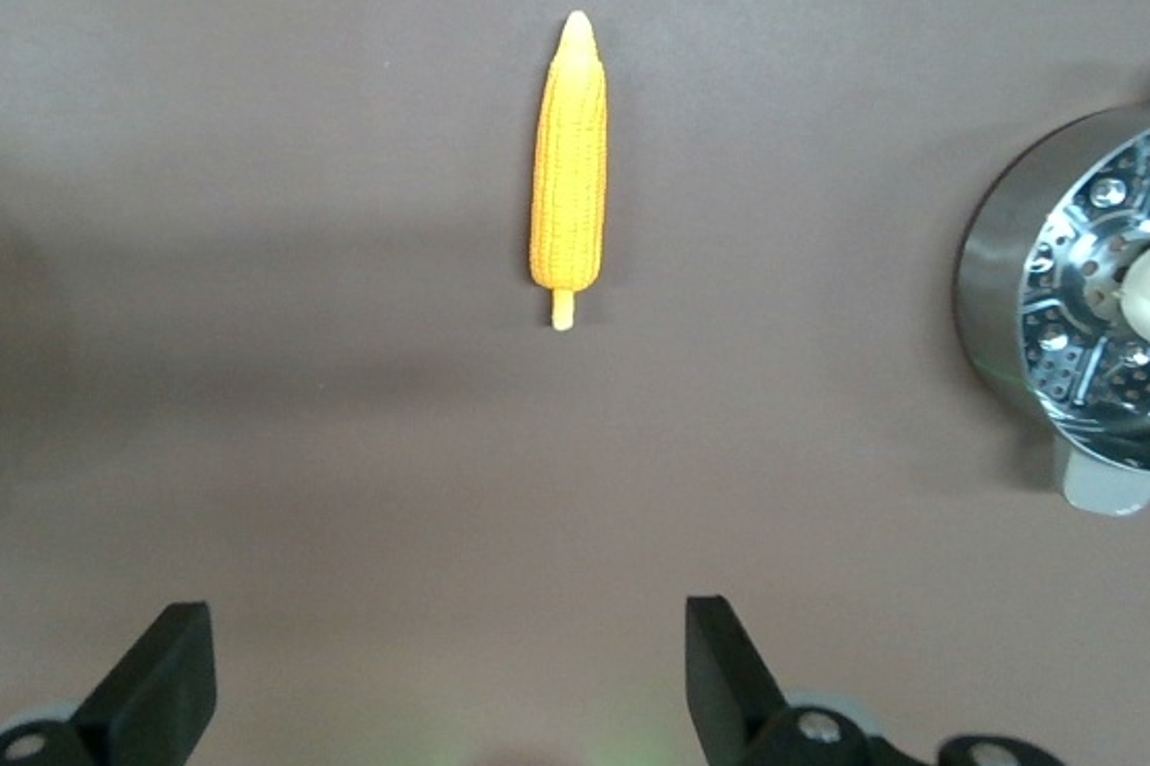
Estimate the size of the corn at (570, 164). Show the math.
True size ≈ 21.2 cm
Endpoints: (560, 329), (581, 12)
Size in pixels = √((581 − 560)² + (329 − 12)²) = 318 px
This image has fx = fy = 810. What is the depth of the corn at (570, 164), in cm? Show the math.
Distance from the camera = focal length × true size ÷ size in pixels = 810 × 21.2 ÷ 318 = 54.0 cm
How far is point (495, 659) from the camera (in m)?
0.667
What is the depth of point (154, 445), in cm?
62.9
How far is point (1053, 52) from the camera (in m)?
0.532
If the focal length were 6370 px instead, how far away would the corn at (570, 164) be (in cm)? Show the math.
Distance from the camera = focal length × true size ÷ size in pixels = 6370 × 21.2 ÷ 318 = 424.7 cm
